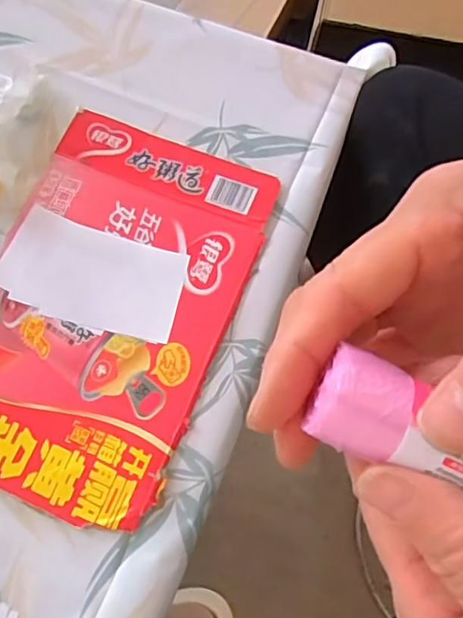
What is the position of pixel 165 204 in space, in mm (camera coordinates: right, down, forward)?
(-57, -89, 497)

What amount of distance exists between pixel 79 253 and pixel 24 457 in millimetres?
169

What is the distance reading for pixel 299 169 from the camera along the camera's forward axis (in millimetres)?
516

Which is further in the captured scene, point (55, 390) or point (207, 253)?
point (207, 253)

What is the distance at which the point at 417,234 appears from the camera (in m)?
0.16

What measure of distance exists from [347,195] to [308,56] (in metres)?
0.13

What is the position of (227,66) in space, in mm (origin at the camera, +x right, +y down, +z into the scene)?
(-5, -224, 546)

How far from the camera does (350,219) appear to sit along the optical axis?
1.814ft

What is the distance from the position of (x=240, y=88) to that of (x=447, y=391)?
1.486 ft

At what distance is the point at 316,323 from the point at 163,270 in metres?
0.33

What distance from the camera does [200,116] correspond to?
53.0 centimetres

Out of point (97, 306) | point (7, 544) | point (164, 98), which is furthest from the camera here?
point (164, 98)

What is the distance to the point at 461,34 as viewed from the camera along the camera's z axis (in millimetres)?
703

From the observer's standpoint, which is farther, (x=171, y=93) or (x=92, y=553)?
(x=171, y=93)

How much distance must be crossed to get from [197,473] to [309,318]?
297 mm

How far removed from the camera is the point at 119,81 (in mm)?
533

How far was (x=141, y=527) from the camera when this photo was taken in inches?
16.38

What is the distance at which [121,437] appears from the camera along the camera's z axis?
0.43m

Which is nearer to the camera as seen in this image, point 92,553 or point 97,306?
point 92,553

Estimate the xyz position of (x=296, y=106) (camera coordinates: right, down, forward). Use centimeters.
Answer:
(5.6, -18.1, 53.7)

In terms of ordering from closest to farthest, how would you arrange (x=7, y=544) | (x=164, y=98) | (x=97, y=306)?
1. (x=7, y=544)
2. (x=97, y=306)
3. (x=164, y=98)

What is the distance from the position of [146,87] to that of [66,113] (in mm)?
77

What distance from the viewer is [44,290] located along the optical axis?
1.526 feet
